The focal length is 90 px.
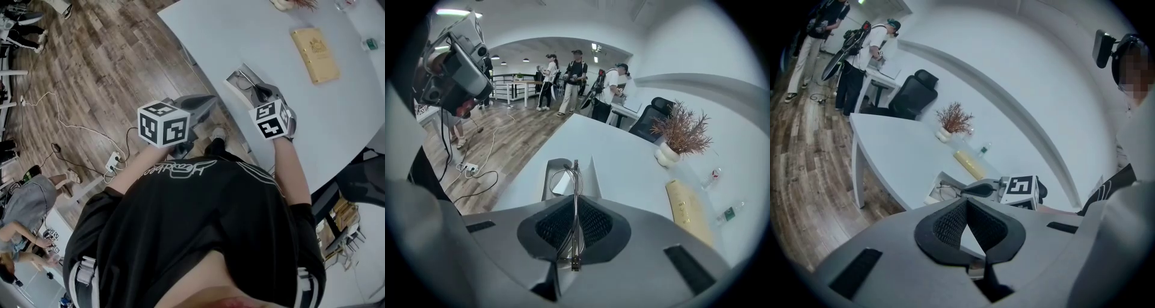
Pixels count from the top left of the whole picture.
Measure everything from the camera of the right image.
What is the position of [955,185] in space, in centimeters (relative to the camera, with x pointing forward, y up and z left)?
(27.5, -10.0, 2.9)

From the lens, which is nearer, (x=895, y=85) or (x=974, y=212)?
(x=974, y=212)

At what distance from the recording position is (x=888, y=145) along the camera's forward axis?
244mm

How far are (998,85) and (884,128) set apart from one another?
104.9cm

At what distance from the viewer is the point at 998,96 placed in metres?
0.938

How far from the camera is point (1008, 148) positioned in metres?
1.046

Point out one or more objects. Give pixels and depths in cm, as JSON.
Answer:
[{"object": "case", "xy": [934, 190], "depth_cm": 23.3}]

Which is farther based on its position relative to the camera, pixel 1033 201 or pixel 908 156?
pixel 908 156

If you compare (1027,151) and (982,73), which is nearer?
(982,73)

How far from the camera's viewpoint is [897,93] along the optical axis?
0.908 metres

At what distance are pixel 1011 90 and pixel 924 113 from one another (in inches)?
43.41

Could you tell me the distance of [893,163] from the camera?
21.6 centimetres

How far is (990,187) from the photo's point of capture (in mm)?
240

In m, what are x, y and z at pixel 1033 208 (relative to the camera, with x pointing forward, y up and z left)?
(0.135, -0.106, -0.133)

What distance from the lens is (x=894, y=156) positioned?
23.3 centimetres

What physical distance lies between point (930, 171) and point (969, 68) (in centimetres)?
121.0

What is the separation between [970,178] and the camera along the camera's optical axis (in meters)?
0.479

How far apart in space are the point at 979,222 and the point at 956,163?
0.426m
